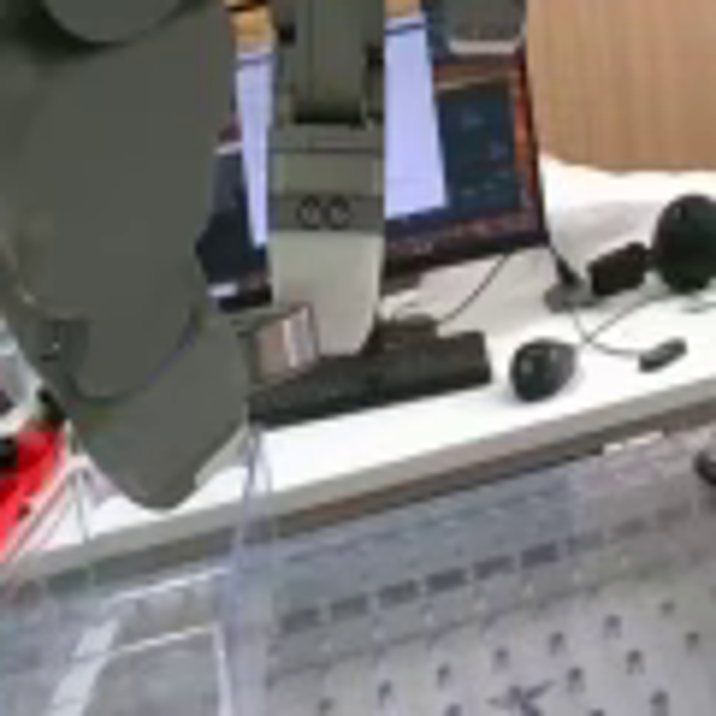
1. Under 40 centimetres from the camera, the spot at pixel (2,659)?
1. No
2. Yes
2.
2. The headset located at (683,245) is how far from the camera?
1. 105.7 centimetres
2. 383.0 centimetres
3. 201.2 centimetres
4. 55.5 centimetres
1.
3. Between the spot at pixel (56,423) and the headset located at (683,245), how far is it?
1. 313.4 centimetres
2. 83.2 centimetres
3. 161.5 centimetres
2.
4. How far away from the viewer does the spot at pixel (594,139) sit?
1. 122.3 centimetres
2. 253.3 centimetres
2.
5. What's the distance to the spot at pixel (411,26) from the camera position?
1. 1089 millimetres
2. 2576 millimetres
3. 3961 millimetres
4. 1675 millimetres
1.
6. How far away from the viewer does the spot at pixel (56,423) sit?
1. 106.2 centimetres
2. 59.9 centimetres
1.
